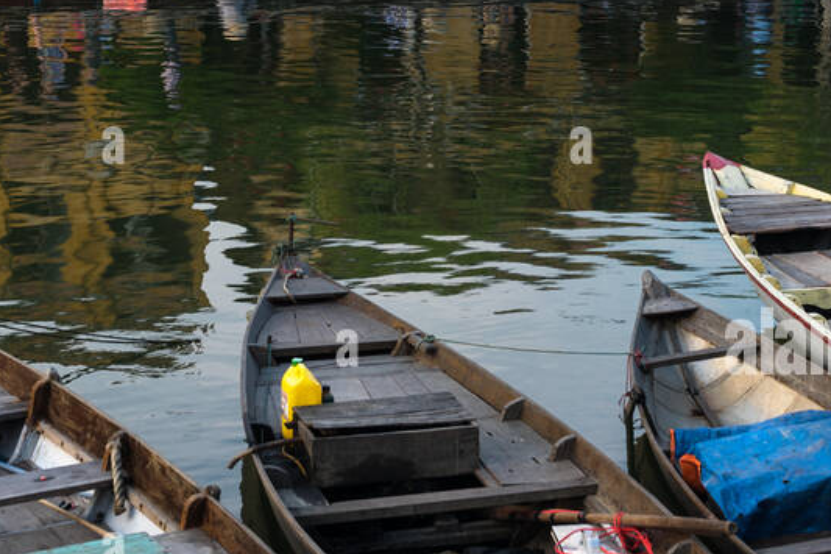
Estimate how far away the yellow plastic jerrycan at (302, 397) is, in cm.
861.7
